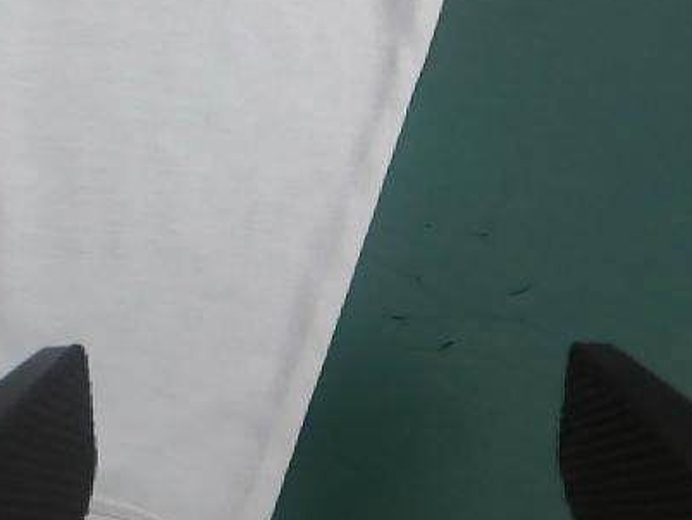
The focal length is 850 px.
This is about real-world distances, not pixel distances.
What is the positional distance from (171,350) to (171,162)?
67mm

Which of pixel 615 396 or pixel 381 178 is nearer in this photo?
pixel 615 396

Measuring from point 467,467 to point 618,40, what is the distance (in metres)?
0.166

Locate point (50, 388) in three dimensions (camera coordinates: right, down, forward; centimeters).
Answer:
(-3.6, 1.6, 10.5)

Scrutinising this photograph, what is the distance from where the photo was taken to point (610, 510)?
0.110 m

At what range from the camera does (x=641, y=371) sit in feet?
0.366

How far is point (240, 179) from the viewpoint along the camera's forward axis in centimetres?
30.5

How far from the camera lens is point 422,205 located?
1.016 feet

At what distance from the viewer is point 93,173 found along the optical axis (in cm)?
30.4

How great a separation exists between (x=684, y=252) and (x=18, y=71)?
250 millimetres

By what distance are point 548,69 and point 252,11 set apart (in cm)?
11.3

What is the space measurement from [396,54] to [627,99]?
0.087 metres

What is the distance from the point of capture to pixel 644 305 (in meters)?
0.308

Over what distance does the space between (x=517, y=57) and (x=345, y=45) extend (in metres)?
0.065

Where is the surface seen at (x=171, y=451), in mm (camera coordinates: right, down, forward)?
(-60, 65, 296)

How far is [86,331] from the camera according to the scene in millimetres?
298

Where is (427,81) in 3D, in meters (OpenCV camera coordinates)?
(0.031, -0.067, 0.315)

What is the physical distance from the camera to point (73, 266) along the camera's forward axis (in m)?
0.300

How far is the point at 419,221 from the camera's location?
309mm

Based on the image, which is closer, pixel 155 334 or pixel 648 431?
pixel 648 431

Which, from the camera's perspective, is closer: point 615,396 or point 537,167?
point 615,396
